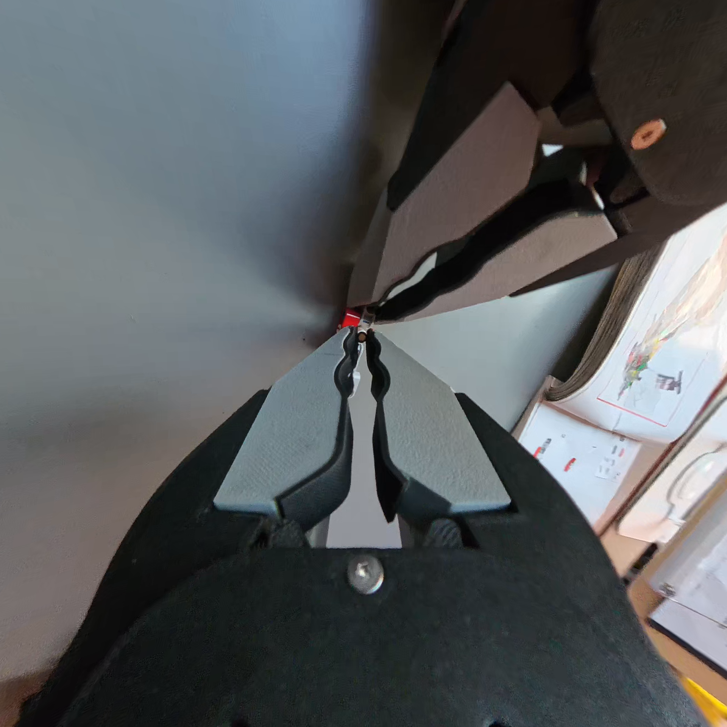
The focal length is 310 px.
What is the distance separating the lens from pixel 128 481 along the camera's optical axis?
155 mm

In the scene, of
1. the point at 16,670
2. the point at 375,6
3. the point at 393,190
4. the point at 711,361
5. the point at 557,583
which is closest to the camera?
the point at 557,583

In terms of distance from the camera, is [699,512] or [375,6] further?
[699,512]

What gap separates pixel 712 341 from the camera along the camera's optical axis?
27.5 cm

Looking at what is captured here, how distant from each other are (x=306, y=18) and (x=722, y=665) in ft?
1.99

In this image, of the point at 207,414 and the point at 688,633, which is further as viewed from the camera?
the point at 688,633

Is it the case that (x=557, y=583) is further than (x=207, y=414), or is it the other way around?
(x=207, y=414)

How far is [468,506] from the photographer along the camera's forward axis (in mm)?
64

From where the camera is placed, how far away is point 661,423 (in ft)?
0.93

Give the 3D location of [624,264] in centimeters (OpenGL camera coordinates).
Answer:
(18.1, 6.9, -21.1)

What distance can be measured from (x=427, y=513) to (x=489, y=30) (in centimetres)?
10.0

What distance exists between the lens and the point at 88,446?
0.14 m

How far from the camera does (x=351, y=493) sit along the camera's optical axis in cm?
21.2

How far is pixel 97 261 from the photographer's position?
4.63 inches

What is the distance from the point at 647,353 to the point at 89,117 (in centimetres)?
35.7

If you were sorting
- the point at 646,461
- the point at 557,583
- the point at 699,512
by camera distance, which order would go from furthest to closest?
the point at 646,461 → the point at 699,512 → the point at 557,583

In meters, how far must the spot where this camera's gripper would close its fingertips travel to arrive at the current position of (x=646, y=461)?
0.41

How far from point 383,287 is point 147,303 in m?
0.10

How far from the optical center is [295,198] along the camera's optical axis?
13.2 centimetres

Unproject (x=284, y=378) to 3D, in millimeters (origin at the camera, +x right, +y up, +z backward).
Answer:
(-26, -5, -102)

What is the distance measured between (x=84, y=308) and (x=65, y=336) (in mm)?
14

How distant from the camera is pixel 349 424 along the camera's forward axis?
3.92 inches

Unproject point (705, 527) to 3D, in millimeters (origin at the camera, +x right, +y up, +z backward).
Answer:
(343, -165, -306)

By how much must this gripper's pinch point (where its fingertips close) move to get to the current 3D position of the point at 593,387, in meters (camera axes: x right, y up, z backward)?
(0.164, -0.031, -0.064)

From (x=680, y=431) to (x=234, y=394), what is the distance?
15.76 inches

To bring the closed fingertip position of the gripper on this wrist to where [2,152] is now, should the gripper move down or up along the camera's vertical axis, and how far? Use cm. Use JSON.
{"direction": "up", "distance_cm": 5.4}

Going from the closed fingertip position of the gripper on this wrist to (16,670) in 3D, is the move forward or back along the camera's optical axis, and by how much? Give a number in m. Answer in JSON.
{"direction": "forward", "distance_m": 0.021}
